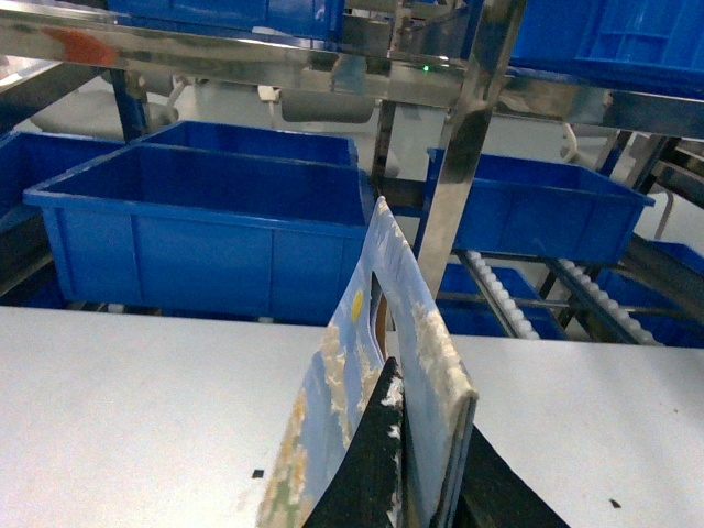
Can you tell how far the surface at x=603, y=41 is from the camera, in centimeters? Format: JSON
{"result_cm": 42.0}
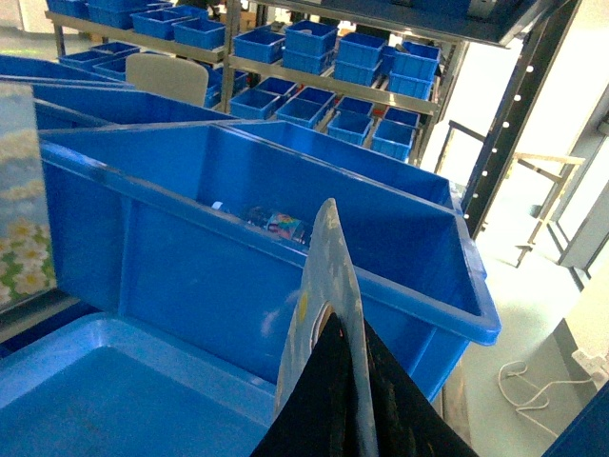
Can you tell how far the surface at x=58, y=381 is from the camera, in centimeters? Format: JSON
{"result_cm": 34.6}
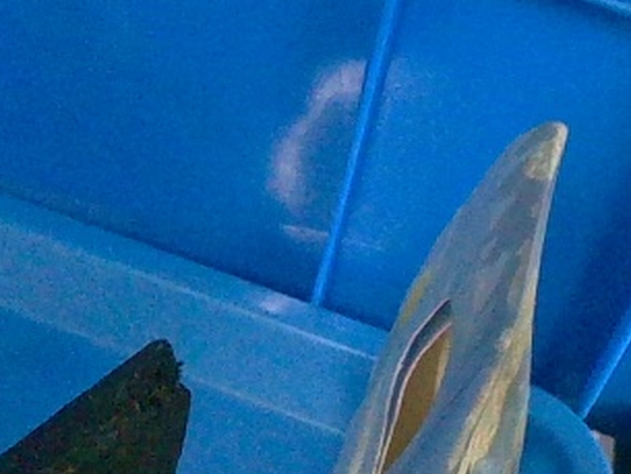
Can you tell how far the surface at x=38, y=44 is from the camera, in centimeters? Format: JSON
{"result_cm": 26.9}
